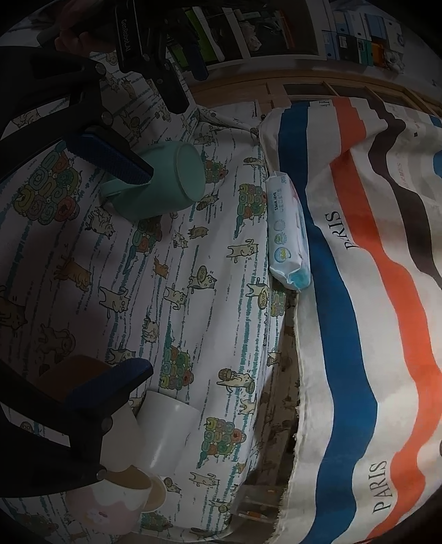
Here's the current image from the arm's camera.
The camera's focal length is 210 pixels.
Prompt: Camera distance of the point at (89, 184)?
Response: Roughly 176 millimetres.

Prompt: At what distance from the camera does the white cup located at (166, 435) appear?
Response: Roughly 192 millimetres.

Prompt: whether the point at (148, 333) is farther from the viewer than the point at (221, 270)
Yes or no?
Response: No.

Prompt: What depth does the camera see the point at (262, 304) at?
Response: Roughly 296 millimetres.

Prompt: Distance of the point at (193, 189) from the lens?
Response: Roughly 216 millimetres.

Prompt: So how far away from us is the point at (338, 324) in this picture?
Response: Roughly 286 millimetres.

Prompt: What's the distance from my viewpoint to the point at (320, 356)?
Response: Roughly 277 millimetres.

